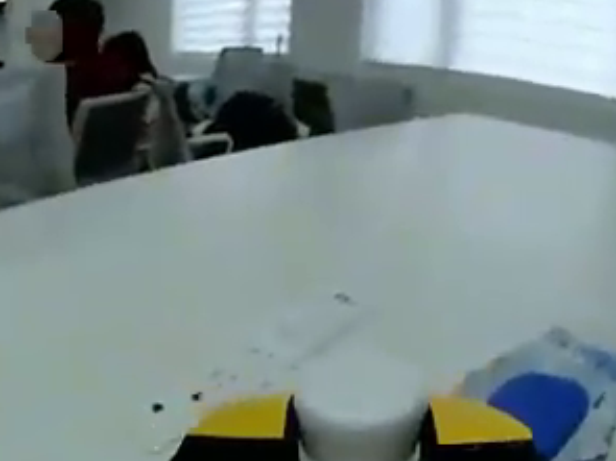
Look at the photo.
**Question:** Check whether the spot at pixel (594,1) lies at a greater depth than the spot at pixel (452,247). Return a boolean.
**Answer:** true

**Question:** Give me the range from the camera to the spot at pixel (230,71). No need to be exact.
**Answer:** 263 cm

**Question:** how far behind the spot at pixel (299,324), depth-wise, is the spot at pixel (387,197)? No need to be exact.
**Answer:** 34 cm

**Question:** Check whether the distance from the camera to the spot at pixel (401,113) exceeds 580 cm. Return a boolean.
**Answer:** false

**Question:** Between the spot at pixel (299,324) and the spot at pixel (366,30), how far is it? No need to be exact.
**Answer:** 241 cm

